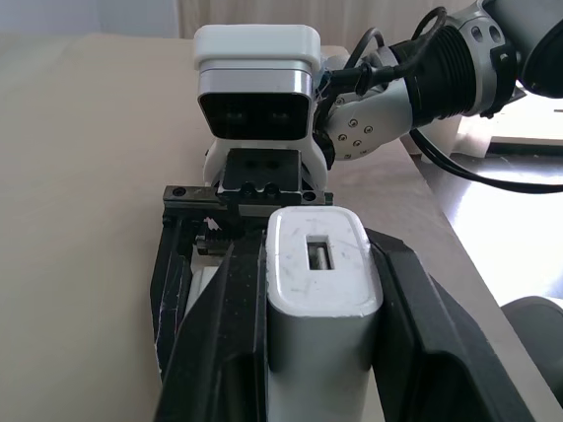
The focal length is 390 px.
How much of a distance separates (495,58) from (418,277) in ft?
0.70

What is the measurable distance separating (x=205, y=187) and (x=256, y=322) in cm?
12.5

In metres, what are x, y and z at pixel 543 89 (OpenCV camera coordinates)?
(0.158, -0.073, 0.235)

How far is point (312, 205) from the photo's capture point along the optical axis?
178mm

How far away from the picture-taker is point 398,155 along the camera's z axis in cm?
33.7

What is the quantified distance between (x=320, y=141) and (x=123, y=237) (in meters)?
0.13

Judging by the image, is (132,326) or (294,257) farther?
(132,326)

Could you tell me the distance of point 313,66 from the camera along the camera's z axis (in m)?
0.14

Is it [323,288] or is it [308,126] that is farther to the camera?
[308,126]

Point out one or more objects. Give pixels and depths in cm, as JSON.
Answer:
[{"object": "white charger", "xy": [316, 301], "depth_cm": 7.1}]

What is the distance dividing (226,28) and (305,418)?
0.13 meters

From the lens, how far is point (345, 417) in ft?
0.28

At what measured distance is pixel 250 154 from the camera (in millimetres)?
177

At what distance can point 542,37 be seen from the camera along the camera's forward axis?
21.8 cm

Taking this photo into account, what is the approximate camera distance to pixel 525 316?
0.33 m

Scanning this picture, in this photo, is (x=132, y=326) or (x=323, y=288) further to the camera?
(x=132, y=326)

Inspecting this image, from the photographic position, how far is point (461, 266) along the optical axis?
23.0 cm

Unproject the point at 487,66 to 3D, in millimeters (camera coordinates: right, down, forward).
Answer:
(122, -86, 232)
